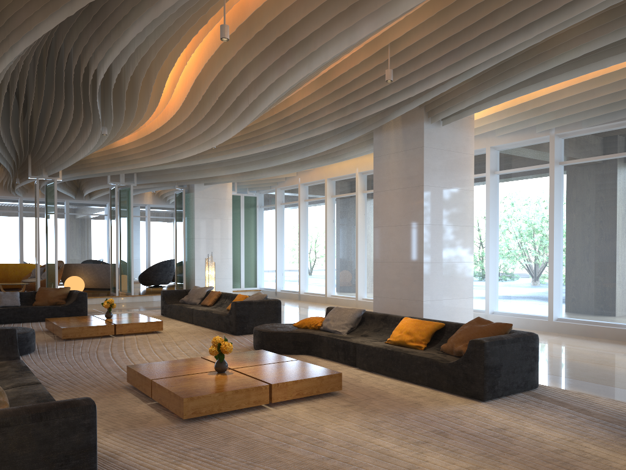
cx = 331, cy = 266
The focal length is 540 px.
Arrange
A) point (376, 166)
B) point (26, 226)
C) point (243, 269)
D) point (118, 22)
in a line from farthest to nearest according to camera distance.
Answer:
point (26, 226), point (243, 269), point (376, 166), point (118, 22)

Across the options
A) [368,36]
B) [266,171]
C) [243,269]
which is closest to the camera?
[368,36]

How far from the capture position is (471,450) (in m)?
3.78

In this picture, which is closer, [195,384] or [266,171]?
[195,384]

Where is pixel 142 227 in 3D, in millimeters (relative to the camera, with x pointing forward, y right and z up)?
(23170, -8079, 1664)

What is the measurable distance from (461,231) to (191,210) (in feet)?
32.7

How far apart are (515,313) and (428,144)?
3.89m

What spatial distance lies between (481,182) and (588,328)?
3.64 m

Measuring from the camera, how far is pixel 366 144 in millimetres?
10962

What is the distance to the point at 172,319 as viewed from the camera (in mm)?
11510

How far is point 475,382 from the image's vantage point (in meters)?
5.05

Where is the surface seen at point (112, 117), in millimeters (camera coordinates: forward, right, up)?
(9164, -3712, 2518)

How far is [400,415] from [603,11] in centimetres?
434

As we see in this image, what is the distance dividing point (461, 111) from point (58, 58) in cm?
735

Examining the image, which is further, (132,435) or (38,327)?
(38,327)

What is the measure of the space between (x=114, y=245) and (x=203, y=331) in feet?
24.6

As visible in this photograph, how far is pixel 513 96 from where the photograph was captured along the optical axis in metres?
7.39

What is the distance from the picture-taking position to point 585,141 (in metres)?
9.33

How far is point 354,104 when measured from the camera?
329 inches

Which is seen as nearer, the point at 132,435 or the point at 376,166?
the point at 132,435

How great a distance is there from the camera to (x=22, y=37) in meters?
5.63

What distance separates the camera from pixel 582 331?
9182 millimetres

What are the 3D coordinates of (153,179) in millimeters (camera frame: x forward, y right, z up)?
(15784, -5201, 2540)
